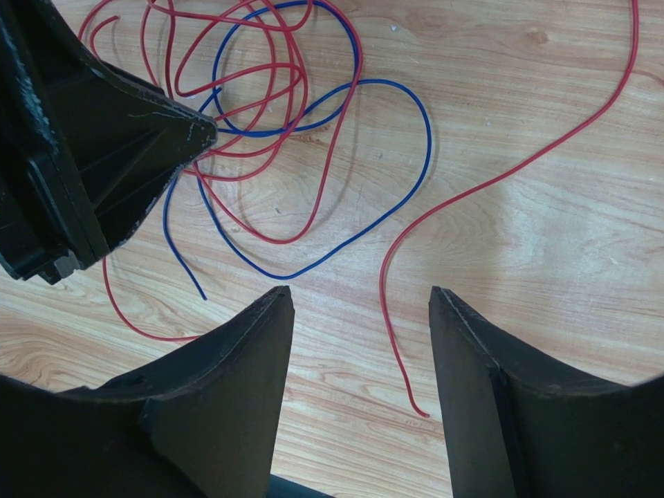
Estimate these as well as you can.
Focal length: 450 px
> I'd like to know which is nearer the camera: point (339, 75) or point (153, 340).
Point (339, 75) is closer to the camera.
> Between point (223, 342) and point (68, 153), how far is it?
Estimated: 7.7 cm.
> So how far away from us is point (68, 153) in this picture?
Maybe 13.1 cm.
